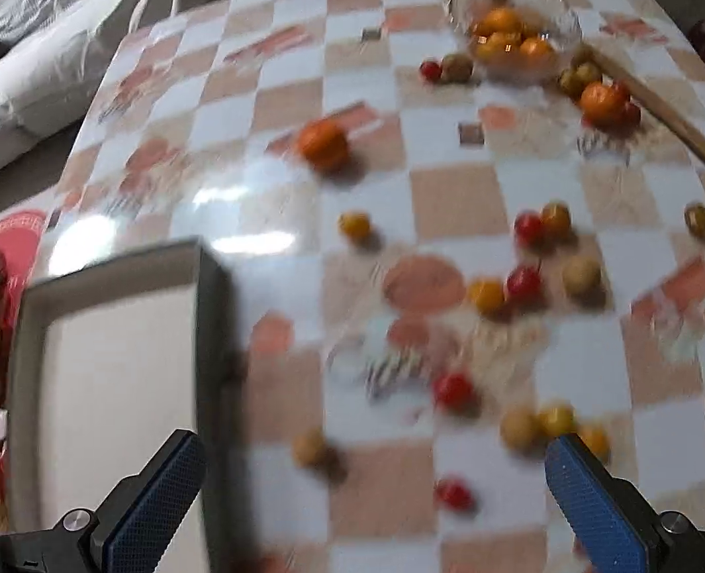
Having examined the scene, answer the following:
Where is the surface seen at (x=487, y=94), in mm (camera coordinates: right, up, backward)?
(115, 170, -315)

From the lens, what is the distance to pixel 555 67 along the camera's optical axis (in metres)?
0.29

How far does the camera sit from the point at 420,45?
354 mm

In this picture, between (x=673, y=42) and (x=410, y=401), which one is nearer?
(x=410, y=401)

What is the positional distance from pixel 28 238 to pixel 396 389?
829mm

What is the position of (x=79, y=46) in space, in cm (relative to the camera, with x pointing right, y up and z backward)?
(-78.7, 70.1, -82.7)

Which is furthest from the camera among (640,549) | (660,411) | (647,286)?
(647,286)

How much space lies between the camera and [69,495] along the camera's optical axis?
23.8 cm

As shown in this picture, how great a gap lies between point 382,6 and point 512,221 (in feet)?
1.03

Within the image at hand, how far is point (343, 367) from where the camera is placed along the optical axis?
250mm

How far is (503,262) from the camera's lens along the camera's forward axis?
0.844 feet

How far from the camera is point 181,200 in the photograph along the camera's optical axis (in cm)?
32.7

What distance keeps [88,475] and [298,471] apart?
175 mm

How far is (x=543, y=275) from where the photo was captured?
24.9cm

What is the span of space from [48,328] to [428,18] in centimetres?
49.5

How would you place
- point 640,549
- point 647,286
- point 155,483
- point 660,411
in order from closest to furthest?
point 640,549 → point 155,483 → point 660,411 → point 647,286

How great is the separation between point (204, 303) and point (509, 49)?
1.052ft

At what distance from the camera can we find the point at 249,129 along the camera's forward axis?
34.3 centimetres

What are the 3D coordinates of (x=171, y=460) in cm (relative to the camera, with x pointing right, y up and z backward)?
(-4.7, -4.4, -9.1)

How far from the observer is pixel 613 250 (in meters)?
0.25

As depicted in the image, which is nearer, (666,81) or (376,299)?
(376,299)

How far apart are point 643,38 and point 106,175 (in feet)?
2.04

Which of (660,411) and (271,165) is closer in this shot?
(660,411)
